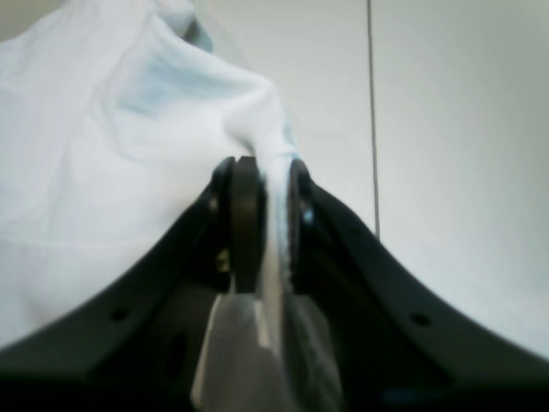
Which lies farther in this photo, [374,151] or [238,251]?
[374,151]

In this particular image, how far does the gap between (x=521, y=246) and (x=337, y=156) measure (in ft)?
0.274

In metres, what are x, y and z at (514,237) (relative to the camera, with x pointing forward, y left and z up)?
(0.129, -0.098, -0.013)

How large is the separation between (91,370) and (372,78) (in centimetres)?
15.9

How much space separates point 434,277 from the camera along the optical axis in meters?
0.131

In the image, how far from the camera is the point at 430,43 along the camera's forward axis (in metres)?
0.151

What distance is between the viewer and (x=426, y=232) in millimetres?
136

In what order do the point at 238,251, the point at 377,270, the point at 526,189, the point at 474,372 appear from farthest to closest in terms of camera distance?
the point at 526,189, the point at 238,251, the point at 377,270, the point at 474,372

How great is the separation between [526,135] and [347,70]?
0.084m

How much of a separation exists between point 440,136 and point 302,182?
0.084 m

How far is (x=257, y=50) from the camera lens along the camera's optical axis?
0.170 m

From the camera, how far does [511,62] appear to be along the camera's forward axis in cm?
14.2

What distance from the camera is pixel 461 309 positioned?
12.7 cm

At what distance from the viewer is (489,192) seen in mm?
134

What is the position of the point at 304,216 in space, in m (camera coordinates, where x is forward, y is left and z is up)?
(0.087, -0.008, -0.003)

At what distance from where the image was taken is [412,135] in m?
0.145

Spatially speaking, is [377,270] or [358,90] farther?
[358,90]

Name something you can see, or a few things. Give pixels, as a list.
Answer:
- T-shirt (74,131)
